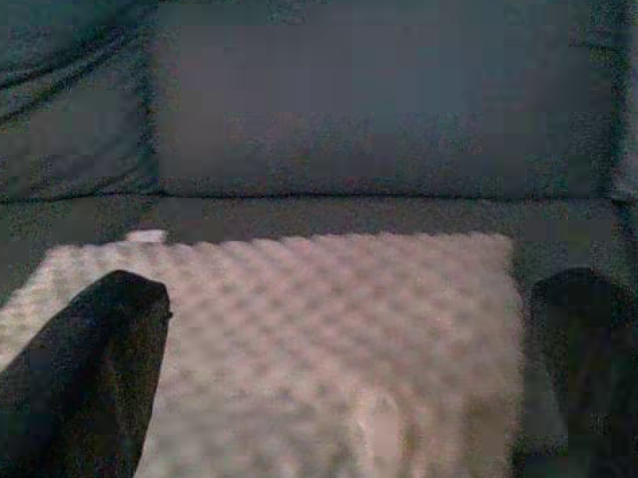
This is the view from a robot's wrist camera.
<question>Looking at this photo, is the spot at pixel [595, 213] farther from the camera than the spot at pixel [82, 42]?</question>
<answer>No</answer>
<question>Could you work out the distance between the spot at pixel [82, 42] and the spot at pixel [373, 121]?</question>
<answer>Approximately 39.2 cm</answer>
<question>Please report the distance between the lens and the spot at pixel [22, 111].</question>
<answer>Approximately 70.6 cm</answer>
